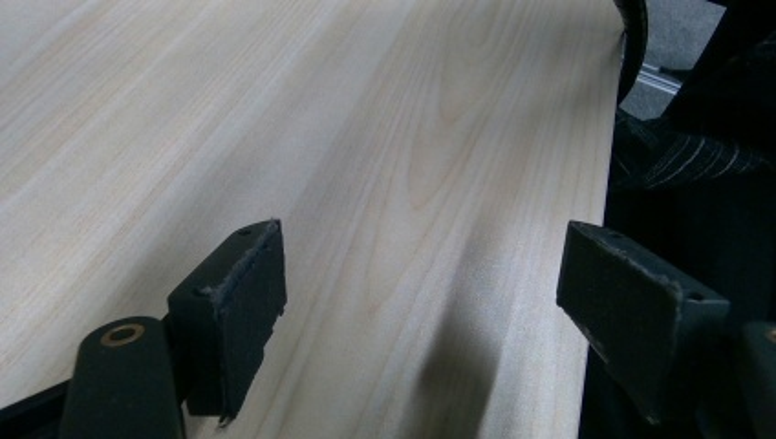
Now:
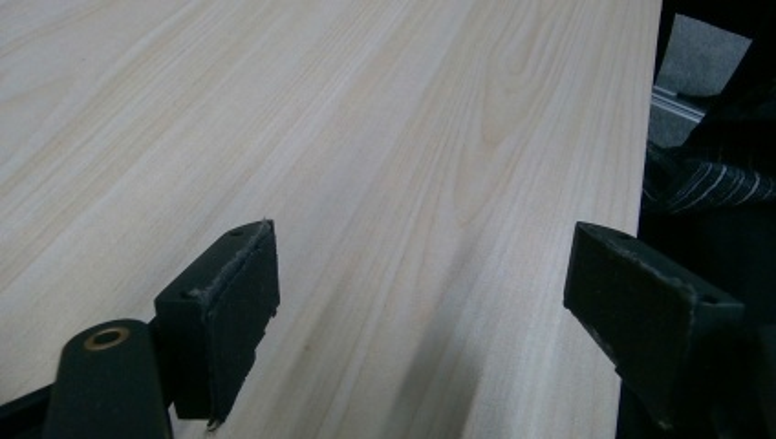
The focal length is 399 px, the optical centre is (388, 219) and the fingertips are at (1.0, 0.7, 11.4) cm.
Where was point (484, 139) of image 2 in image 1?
[441, 115]
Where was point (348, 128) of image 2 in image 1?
[293, 108]
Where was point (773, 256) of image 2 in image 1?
[751, 230]
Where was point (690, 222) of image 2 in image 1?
[669, 195]
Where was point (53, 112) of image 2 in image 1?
out of view
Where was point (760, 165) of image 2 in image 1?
[740, 137]
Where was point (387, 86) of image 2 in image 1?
[336, 63]
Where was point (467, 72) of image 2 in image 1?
[424, 45]
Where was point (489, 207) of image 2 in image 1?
[446, 188]
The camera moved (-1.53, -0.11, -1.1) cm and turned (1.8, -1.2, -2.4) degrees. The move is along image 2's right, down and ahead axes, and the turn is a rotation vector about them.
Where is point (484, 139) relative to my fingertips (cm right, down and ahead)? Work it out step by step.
Match in image 1: (441, 115)
Lens distortion: small
With the camera's turn undone = (441, 115) rotated by (-1.8, 1.2, 2.4) degrees = (453, 130)
Parallax in x = 453 - 484 = -31 px
Pixels from centre = 453 - 388 = 65 px
Depth = (focal length · move right - pixels from centre · move ahead) / parallax = (399 · (-1.53) - 65 · (-1.1)) / (-31) = (-610.47 - (-71.5)) / (-31) = -538.97 / (-31) = 17.4 cm
Right of the camera = (x - centre x) · depth / focal length = (484 - 388) · 17.4 / 399 = 4.2 cm
Down from the camera = (y - centre y) · depth / focal length = (139 - 219) · 17.4 / 399 = -3.5 cm
Offset = (right, down, depth) - fingertips = (4.2, -3.5, 17.4) - (1.0, 0.7, 11.4) = (3.2, -4.2, 6.0) cm
Would closing now pinch that exact spot? no
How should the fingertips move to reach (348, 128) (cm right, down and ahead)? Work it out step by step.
Match in image 1: (293, 108)
Lens distortion: small
With the camera's turn undone = (293, 108) rotated by (-1.8, 1.2, 2.4) degrees = (307, 118)
Parallax in x = 307 - 348 = -41 px
Pixels from centre = 307 - 388 = -81 px
Depth = (focal length · move right - pixels from centre · move ahead) / parallax = (399 · (-1.53) - (-81) · (-1.1)) / (-41) = (-610.47 - 89.1) / (-41) = -699.57 / (-41) = 17.1 cm
Right of the camera = (x - centre x) · depth / focal length = (348 - 388) · 17.1 / 399 = -1.7 cm
Down from the camera = (y - centre y) · depth / focal length = (128 - 219) · 17.1 / 399 = -3.9 cm
Offset = (right, down, depth) - fingertips = (-1.7, -3.9, 17.1) - (1.0, 0.7, 11.4) = (-2.7, -4.6, 5.7) cm
Would closing now pinch that exact spot? no
